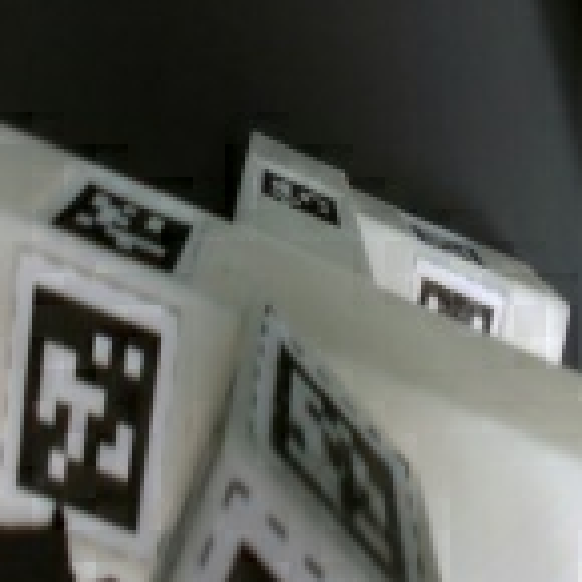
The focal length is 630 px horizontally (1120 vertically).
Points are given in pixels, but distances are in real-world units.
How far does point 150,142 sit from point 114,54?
1.8 centimetres

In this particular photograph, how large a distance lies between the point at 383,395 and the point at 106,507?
46 mm

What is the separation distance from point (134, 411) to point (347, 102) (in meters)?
0.112

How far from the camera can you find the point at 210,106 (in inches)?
7.65

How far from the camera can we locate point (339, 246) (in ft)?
0.465

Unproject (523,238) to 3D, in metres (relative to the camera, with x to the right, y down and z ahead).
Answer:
(0.074, -0.009, 0.202)

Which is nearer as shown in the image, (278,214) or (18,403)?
(18,403)

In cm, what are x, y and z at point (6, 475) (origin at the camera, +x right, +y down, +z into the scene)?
(-4.5, 1.6, 10.3)

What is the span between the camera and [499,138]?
7.75 inches

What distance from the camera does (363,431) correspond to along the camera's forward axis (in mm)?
93

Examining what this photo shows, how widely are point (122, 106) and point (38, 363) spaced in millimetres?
103

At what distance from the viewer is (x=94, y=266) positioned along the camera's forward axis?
9.8 centimetres

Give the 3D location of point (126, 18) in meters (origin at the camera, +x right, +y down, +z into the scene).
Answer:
(-0.050, -0.046, 0.190)

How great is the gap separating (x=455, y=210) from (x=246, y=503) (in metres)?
0.148

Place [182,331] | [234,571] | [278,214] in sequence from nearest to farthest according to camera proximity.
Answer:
[234,571] < [182,331] < [278,214]

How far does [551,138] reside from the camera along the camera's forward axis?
0.647ft

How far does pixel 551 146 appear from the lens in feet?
0.648

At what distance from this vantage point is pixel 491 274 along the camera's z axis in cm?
17.9

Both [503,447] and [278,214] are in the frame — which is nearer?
[503,447]

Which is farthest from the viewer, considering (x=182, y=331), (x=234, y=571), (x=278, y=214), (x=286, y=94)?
(x=286, y=94)

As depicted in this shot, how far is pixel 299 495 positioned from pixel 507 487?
0.049 meters

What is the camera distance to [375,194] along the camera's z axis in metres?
0.199
